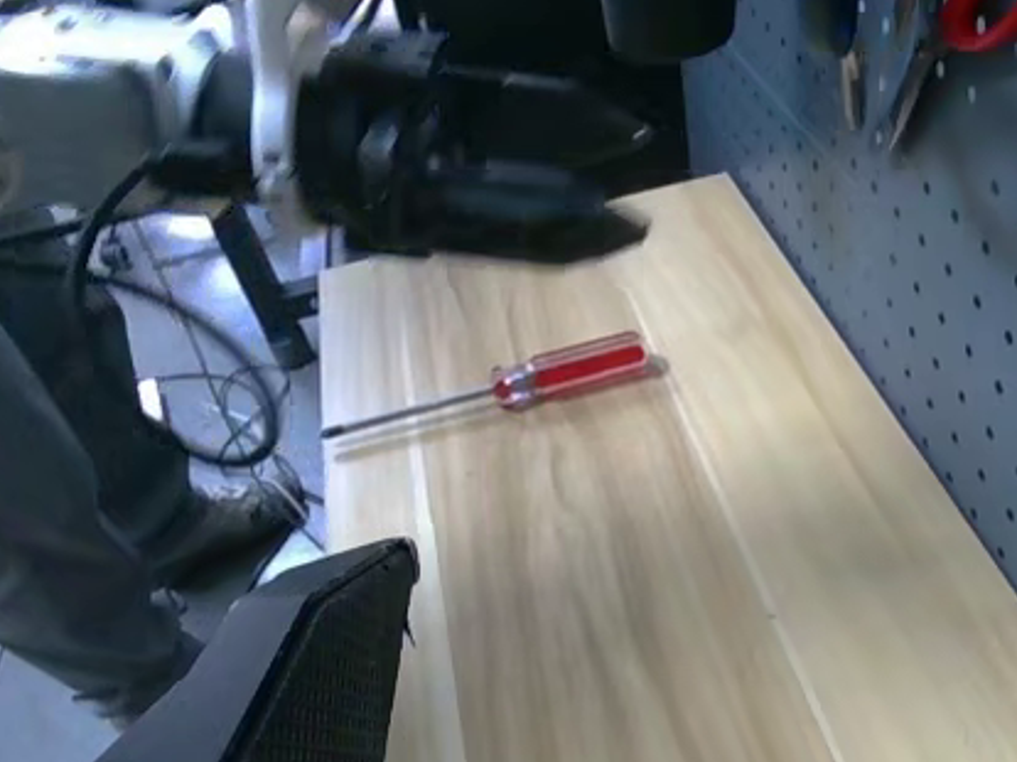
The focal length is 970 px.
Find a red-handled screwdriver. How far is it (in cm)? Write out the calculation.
Location: (612, 360)
Opposite edges: (325, 437), (648, 350)
Apparent size = sqrt((648 - 325)^2 + (437 - 350)^2) = 335 px
Physical size ≈ 18.0 cm
Distance = focal length * physical size / apparent size = 970 * 18.0 / 335 = 52.1 cm
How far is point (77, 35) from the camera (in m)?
0.288
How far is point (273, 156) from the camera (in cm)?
28.3
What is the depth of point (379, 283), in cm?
62.2
